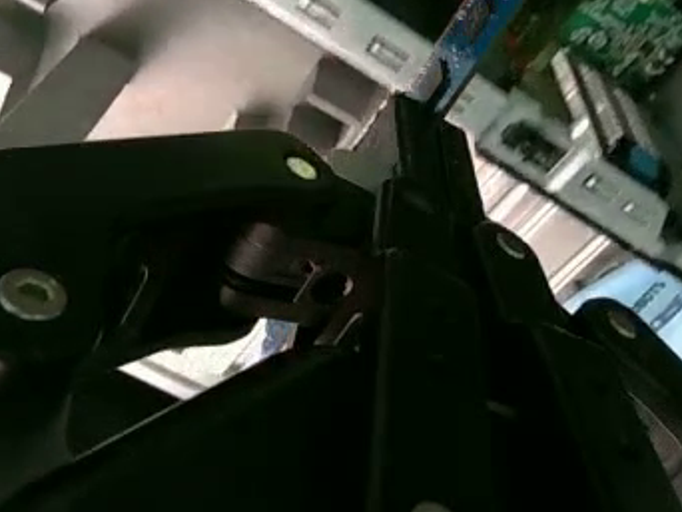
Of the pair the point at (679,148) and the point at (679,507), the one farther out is the point at (679,148).
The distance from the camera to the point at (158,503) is 0.07 m.
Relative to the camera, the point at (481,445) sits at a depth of 0.08 m.
